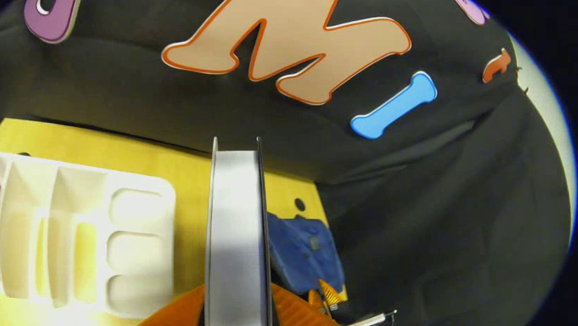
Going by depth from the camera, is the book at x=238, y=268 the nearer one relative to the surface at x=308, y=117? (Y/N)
Y
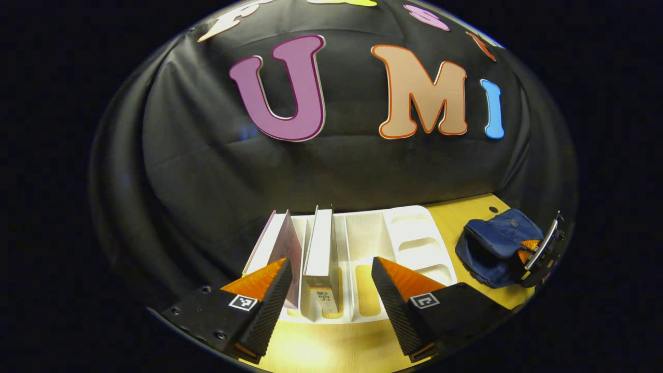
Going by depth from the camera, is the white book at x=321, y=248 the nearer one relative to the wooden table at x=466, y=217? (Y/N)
Y
